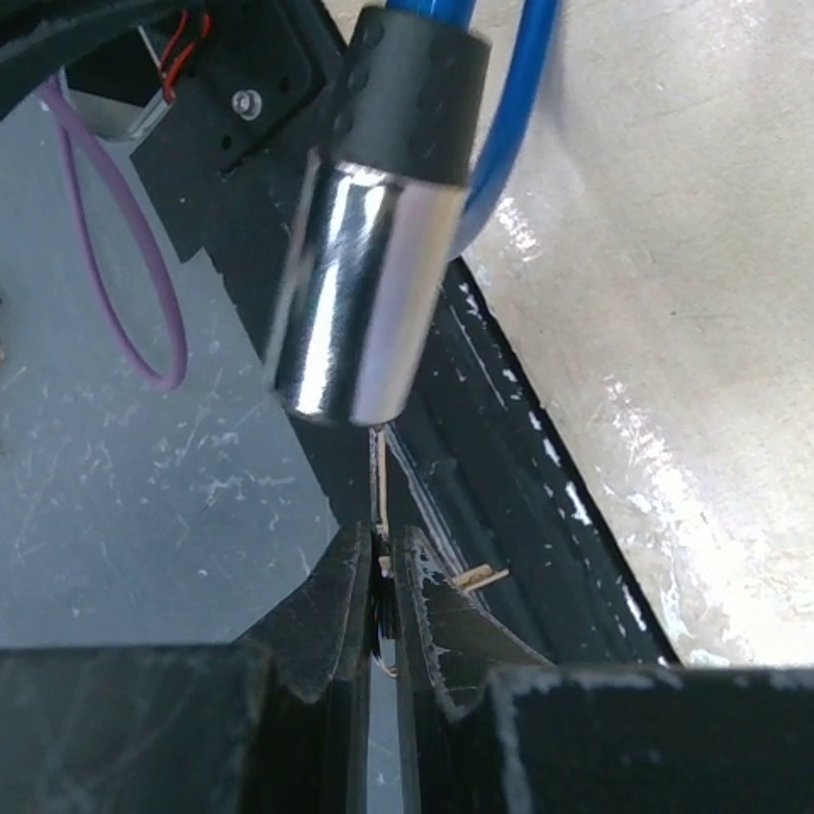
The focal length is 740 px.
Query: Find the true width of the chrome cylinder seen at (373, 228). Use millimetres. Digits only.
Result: 23
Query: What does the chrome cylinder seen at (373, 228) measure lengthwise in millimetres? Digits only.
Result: 37
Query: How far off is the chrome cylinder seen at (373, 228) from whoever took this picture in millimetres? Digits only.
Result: 103
